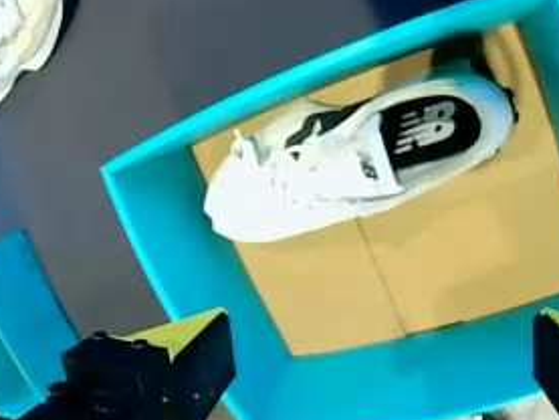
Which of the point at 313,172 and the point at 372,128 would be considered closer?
the point at 372,128

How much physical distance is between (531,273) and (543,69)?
0.208 m

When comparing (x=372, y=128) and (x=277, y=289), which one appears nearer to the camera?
(x=372, y=128)

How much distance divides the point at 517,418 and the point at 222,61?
1.483m

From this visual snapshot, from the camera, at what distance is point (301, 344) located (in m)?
0.498

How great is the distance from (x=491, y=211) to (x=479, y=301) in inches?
4.03

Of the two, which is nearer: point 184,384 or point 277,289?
point 184,384

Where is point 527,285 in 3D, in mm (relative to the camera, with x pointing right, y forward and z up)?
(249, 382, -85)

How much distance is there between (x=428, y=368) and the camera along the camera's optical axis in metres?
0.381

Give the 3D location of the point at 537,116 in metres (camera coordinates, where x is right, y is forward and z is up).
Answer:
(0.232, 0.330, 0.083)

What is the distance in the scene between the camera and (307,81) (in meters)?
0.298

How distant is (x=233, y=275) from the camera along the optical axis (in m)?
0.465

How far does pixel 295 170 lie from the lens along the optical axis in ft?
1.113

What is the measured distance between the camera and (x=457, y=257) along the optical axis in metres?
0.399

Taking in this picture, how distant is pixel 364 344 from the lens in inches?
18.47

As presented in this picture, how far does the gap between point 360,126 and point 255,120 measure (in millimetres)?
165

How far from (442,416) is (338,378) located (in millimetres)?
140

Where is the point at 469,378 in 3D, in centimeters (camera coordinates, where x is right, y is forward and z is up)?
(16.0, 33.8, -15.8)

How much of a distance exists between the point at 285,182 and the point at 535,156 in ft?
0.760

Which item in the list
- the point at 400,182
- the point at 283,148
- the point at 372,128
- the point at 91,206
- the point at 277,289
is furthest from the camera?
the point at 91,206

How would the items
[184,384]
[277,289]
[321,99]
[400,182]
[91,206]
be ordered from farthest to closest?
[91,206], [277,289], [321,99], [400,182], [184,384]

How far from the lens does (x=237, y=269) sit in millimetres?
476

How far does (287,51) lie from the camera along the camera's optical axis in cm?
39.9
